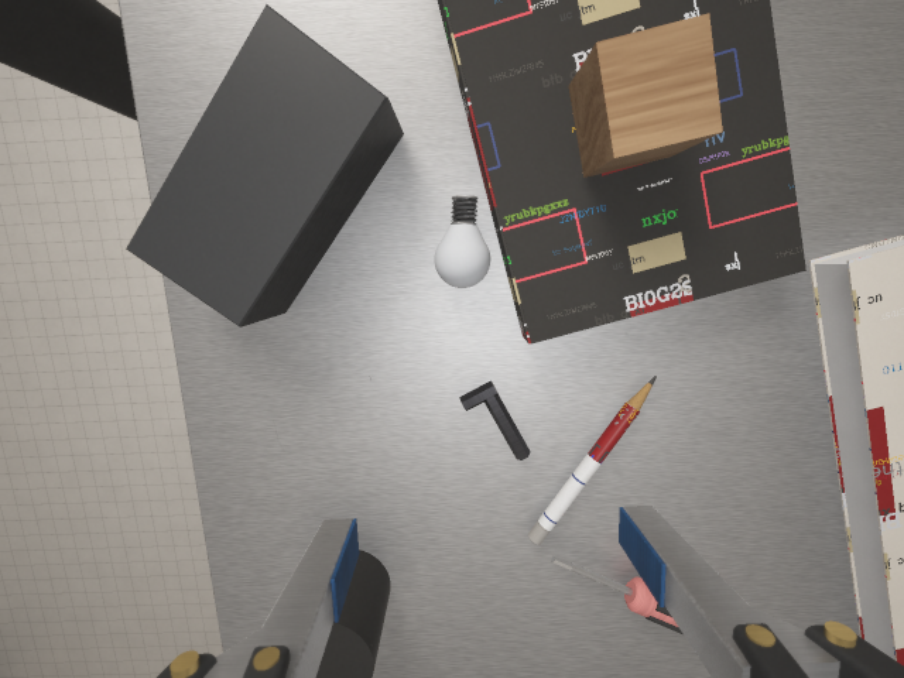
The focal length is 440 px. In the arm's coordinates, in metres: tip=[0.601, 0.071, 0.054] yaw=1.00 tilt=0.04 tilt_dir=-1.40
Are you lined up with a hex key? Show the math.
Hex key: pixel (499, 415)
Going straight down, the gripper lands at: (476, 422)
Gap right in the image ≈ 0.011 m
Gap up in the image ≈ 0.006 m
Image right, in the arm's axes = (cos(yaw), sin(yaw)) = (cos(1.00), sin(1.00)) = (0.540, 0.841)
Image up, in the arm's axes = (-sin(yaw), cos(yaw)) = (-0.841, 0.540)
Move = gap right × image right + gap up × image up = 0.011 × (0.540, 0.841) + 0.006 × (-0.841, 0.540) = (0.001, 0.012) m
Target = tip + move = (0.601, 0.071) + (0.001, 0.012) = (0.602, 0.083) m
Length of the move = √(0.001² + 0.012²) = 0.012 m
Lined up (within 0.02 m)? 0.012 < 0.02, so yes
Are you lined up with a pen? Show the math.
Pen: pixel (589, 465)
Going straight down, the gripper lands at: (476, 422)
Gap right in the image ≈ 0.054 m
Gap up in the image ≈ -0.021 m
Image right, in the arm's axes = (cos(yaw), sin(yaw)) = (cos(1.00), sin(1.00)) = (0.540, 0.841)
Image up, in the arm's axes = (-sin(yaw), cos(yaw)) = (-0.841, 0.540)
Move = gap right × image right + gap up × image up = 0.054 × (0.540, 0.841) + (-0.021) × (-0.841, 0.540) = (0.047, 0.034) m
Target = tip + move = (0.601, 0.071) + (0.047, 0.034) = (0.648, 0.105) m
Length of the move = √(0.047² + 0.034²) = 0.058 m
Lined up (within 0.02 m)? 0.058 ≥ 0.02, so no
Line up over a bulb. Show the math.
Bulb: pixel (462, 246)
Going straight down, the gripper lands at: (476, 422)
Gap right in the image ≈ -0.005 m
Gap up in the image ≈ 0.086 m
Image right, in the arm's axes = (cos(yaw), sin(yaw)) = (cos(1.00), sin(1.00)) = (0.540, 0.841)
Image up, in the arm's axes = (-sin(yaw), cos(yaw)) = (-0.841, 0.540)
Move = gap right × image right + gap up × image up = -0.005 × (0.540, 0.841) + 0.086 × (-0.841, 0.540) = (-0.075, 0.042) m
Target = tip + move = (0.601, 0.071) + (-0.075, 0.042) = (0.526, 0.113) m
Length of the move = √((-0.075)² + 0.042²) = 0.086 m
Lined up before the move (within 0.02 m)? 0.086 ≥ 0.02, so no
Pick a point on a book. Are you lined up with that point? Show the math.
Book: pixel (636, 211)
Going straight down, the gripper lands at: (476, 422)
Gap right in the image ≈ 0.068 m
Gap up in the image ≈ 0.098 m
Image right, in the arm's axes = (cos(yaw), sin(yaw)) = (cos(1.00), sin(1.00)) = (0.540, 0.841)
Image up, in the arm's axes = (-sin(yaw), cos(yaw)) = (-0.841, 0.540)
Move = gap right × image right + gap up × image up = 0.068 × (0.540, 0.841) + 0.098 × (-0.841, 0.540) = (-0.046, 0.110) m
Target = tip + move = (0.601, 0.071) + (-0.046, 0.110) = (0.555, 0.181) m
Length of the move = √((-0.046)² + 0.110²) = 0.119 m
Lined up (within 0.02 m)? 0.119 ≥ 0.02, so no
